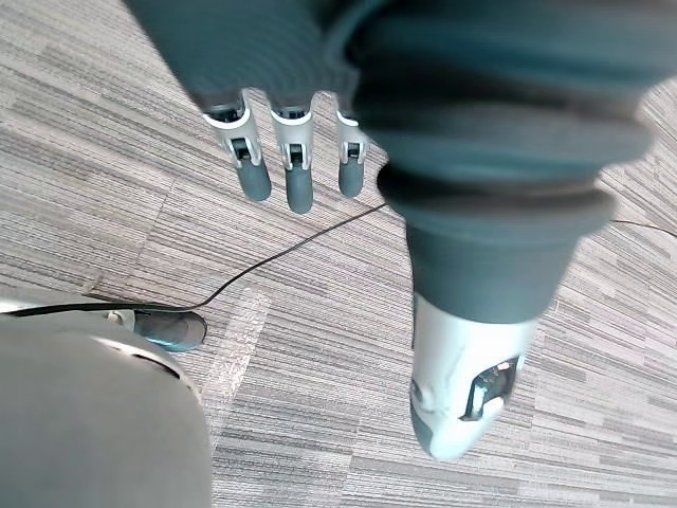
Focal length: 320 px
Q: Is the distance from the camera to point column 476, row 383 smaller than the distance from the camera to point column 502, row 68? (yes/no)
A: No
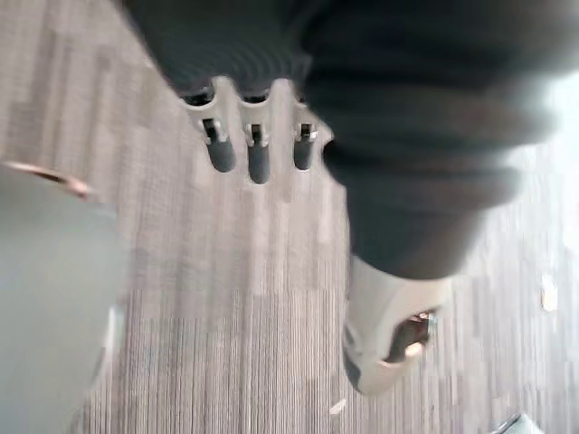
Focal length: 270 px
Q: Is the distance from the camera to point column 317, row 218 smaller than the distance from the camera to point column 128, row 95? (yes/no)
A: No
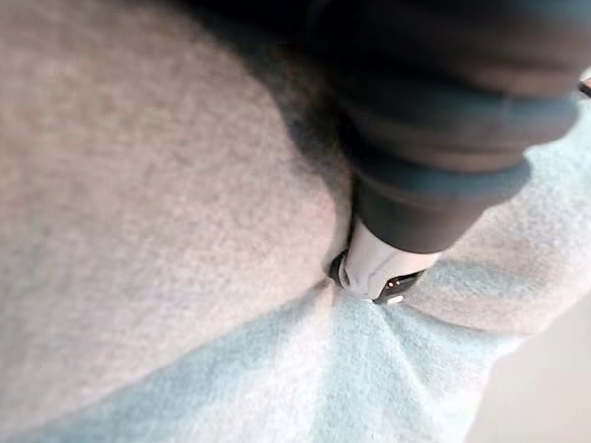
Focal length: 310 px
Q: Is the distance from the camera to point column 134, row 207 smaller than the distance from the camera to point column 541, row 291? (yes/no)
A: Yes
